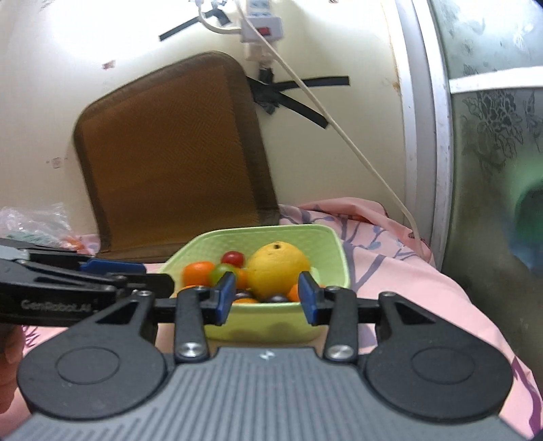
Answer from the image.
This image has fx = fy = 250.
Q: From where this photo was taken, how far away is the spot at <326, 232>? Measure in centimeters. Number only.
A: 29.5
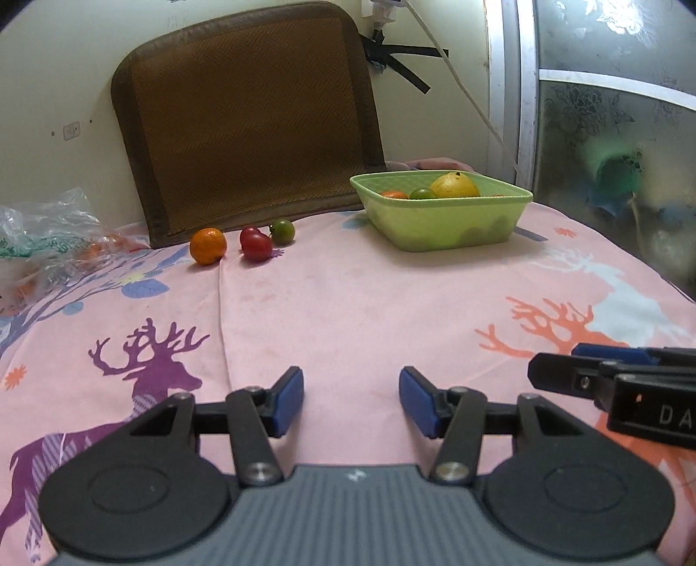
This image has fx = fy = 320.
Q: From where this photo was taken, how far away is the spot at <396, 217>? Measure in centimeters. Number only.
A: 27.8
